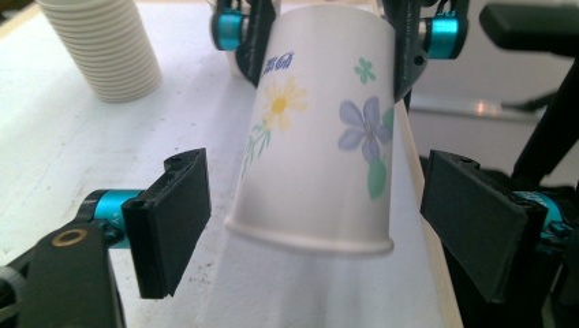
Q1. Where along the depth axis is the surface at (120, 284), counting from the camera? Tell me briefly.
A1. Estimated at 18.7 centimetres.

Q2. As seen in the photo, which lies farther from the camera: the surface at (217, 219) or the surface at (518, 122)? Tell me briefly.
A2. My answer is the surface at (518, 122).

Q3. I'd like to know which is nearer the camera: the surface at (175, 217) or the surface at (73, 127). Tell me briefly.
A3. the surface at (175, 217)

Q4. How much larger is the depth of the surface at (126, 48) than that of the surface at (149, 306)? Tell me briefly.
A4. Just about 9.4 centimetres.

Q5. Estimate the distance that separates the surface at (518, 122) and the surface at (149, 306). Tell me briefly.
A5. They're about 139.5 centimetres apart.

